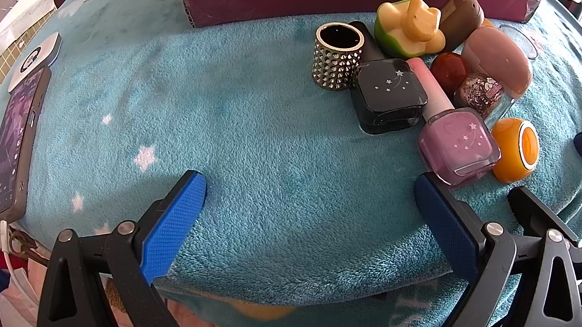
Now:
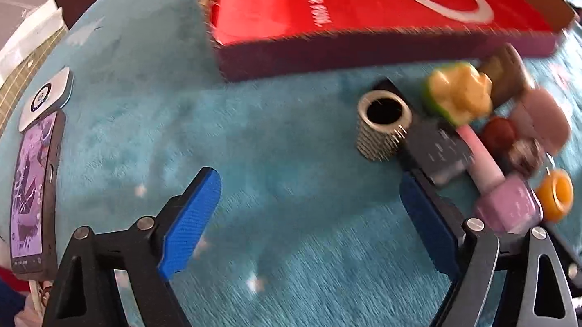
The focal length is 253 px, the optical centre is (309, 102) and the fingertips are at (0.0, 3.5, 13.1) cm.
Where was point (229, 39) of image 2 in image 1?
out of view
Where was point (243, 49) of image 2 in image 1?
out of view
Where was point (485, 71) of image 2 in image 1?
[438, 8]
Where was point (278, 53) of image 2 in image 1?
out of view
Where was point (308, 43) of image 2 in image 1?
out of view
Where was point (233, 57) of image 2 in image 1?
out of view
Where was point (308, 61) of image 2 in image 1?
[267, 4]
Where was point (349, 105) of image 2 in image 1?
[303, 41]
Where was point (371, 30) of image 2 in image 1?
out of view
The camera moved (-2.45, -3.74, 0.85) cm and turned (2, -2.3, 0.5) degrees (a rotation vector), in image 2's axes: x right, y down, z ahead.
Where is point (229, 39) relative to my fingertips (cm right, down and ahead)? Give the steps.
In image 1: out of view, so can't triangulate
Depth by eye ~ 15.6 cm
Right of the camera ~ -5.2 cm
Down from the camera ~ -4.1 cm
From the fingertips = (right, down, depth) - fingertips = (-5.2, -4.1, 15.6) - (0.0, 3.5, 13.1) = (-5.2, -7.6, 2.5) cm
Between the fingers? no
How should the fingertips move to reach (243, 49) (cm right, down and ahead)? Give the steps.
In image 1: out of view, so can't triangulate
Depth by eye ~ 14.9 cm
Right of the camera ~ -4.0 cm
Down from the camera ~ -3.3 cm
From the fingertips = (right, down, depth) - fingertips = (-4.0, -3.3, 14.9) - (0.0, 3.5, 13.1) = (-4.0, -6.8, 1.8) cm
Between the fingers? no
